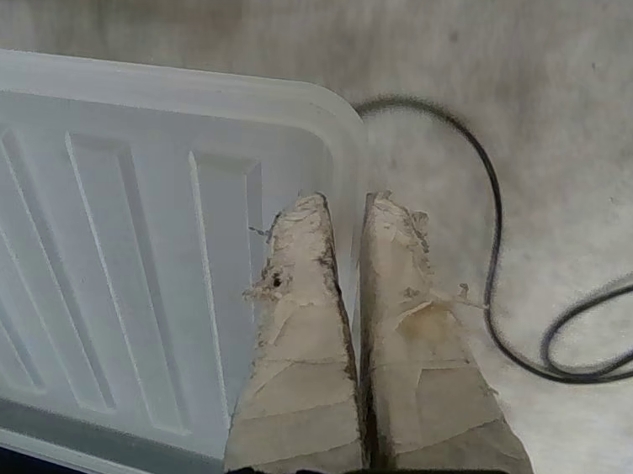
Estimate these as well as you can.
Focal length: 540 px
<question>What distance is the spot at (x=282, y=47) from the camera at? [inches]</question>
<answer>approximately 17.3 in</answer>
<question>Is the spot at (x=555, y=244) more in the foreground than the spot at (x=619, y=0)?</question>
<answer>no</answer>
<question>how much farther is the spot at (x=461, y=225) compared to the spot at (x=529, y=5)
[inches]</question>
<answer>approximately 2.6 in</answer>
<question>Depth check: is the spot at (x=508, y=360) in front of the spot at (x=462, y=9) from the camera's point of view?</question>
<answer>no</answer>
